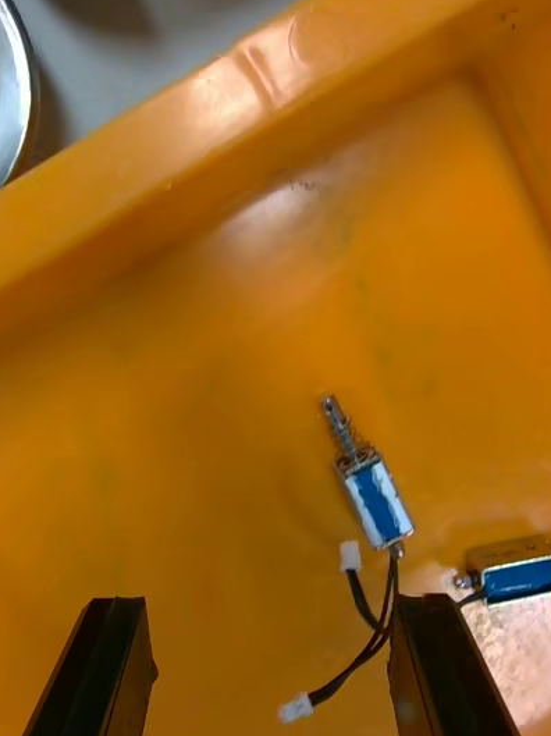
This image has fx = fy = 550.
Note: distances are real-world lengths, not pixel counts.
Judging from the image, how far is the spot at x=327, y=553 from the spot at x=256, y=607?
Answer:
32 millimetres
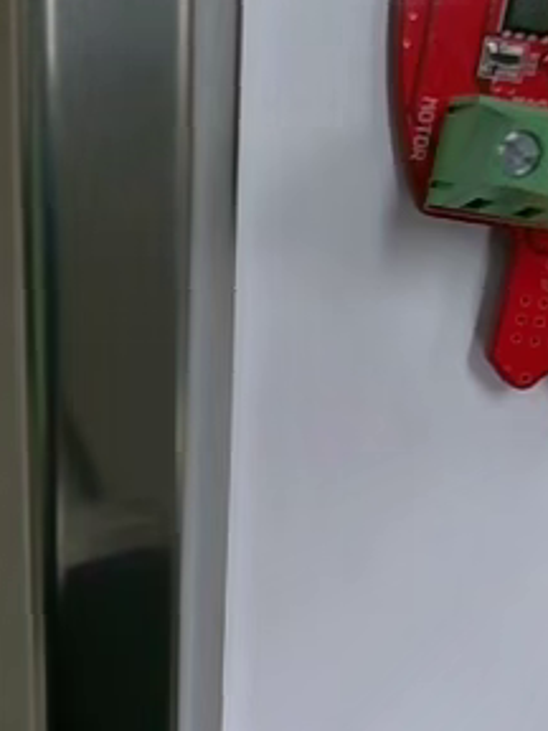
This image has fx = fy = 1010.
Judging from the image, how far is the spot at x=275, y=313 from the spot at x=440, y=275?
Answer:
21 millimetres
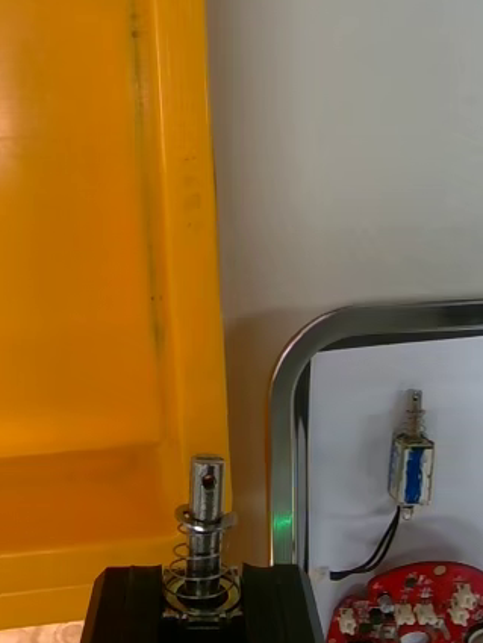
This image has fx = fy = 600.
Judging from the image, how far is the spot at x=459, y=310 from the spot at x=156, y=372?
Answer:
129 millimetres
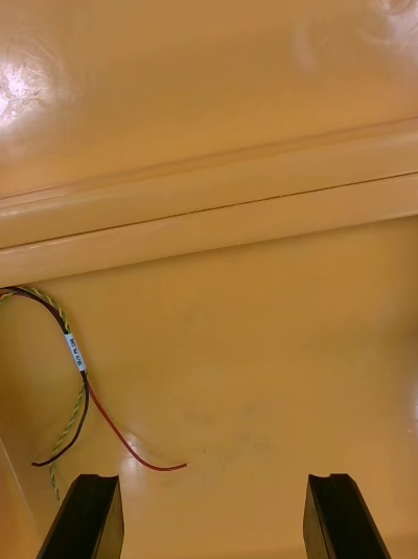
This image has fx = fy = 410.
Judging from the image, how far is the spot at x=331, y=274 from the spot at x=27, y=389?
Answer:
197 millimetres
